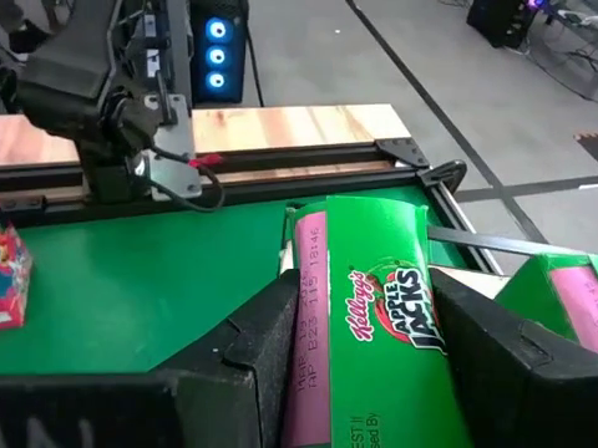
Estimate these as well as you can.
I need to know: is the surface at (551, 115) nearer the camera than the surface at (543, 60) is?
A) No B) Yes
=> B
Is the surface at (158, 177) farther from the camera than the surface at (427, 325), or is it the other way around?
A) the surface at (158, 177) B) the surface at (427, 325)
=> A
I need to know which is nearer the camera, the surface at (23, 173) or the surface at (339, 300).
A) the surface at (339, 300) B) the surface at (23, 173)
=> A
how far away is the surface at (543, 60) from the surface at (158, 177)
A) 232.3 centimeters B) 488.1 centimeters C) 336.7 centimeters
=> C
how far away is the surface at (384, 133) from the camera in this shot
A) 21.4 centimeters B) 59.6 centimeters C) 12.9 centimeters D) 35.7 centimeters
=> B
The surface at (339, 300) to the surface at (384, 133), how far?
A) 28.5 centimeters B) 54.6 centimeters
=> B
